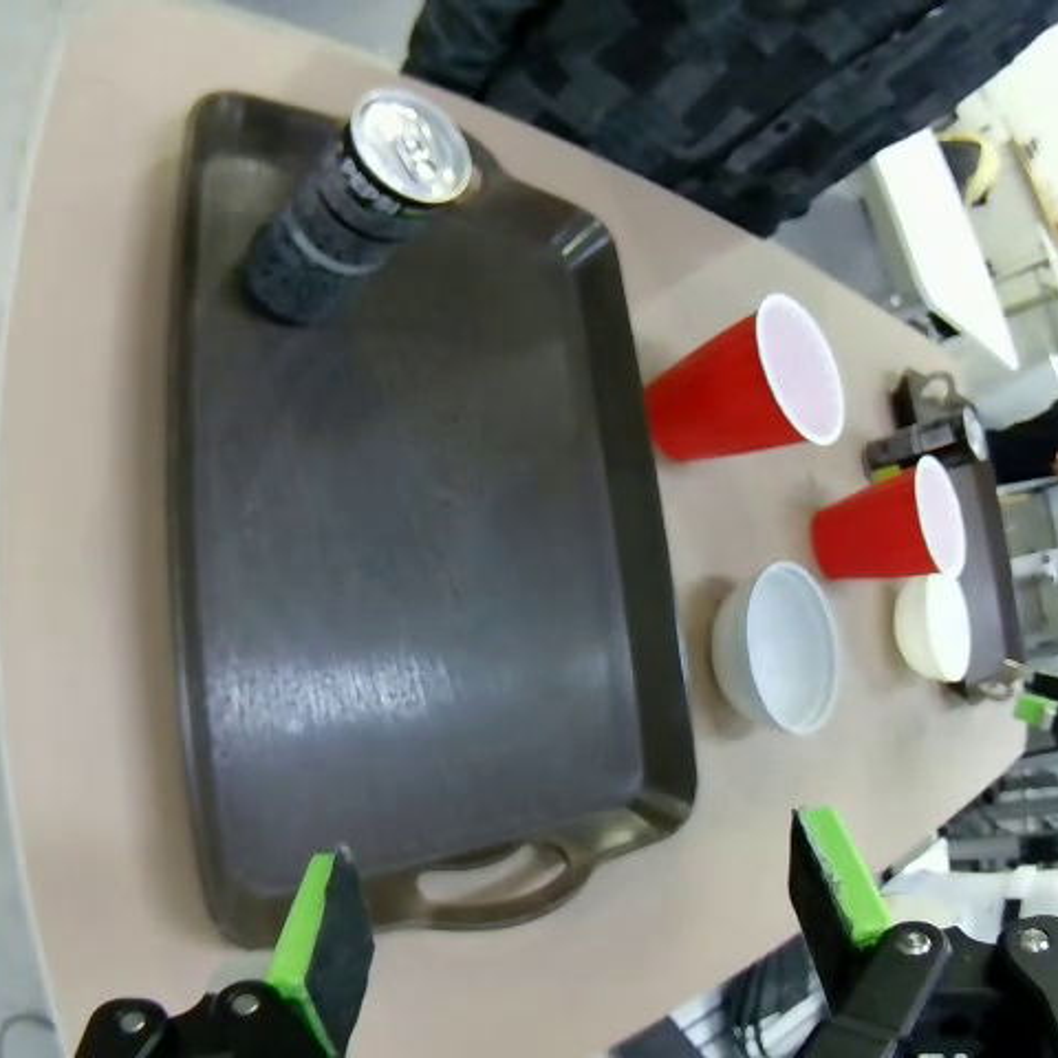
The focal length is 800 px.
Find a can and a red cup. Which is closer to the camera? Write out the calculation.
Can: pixel (397, 164), depth ≈ 27.5 cm
Red cup: pixel (761, 386), depth ≈ 43.8 cm
Depths: 27.5 < 43.8
Closer: can
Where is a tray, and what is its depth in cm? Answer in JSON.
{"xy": [428, 638], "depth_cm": 38.4}
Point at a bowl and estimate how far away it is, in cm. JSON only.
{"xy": [774, 629], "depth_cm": 52.5}
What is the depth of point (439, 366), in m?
0.420
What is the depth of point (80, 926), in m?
0.252
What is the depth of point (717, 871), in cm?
47.8
